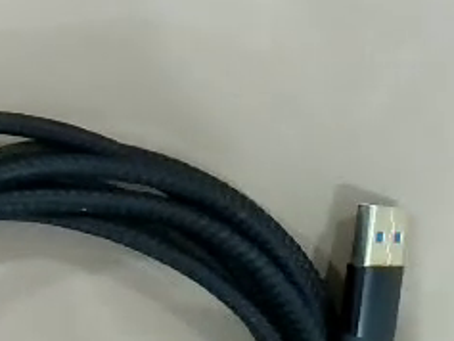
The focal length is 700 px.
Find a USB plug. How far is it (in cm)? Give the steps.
Location: (374, 271)
Edge pixels: (344, 292), (399, 299)
Span in the image = sqrt((399 - 344)**2 + (299 - 292)**2) = 55 px
Real span ~ 1.1 cm
Distance from the camera = focal length * real span / span in the image = 700 * 1.1 / 55 = 14.0 cm
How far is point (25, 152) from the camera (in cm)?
12.7
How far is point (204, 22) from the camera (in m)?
0.13
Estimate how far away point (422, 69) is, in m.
0.13
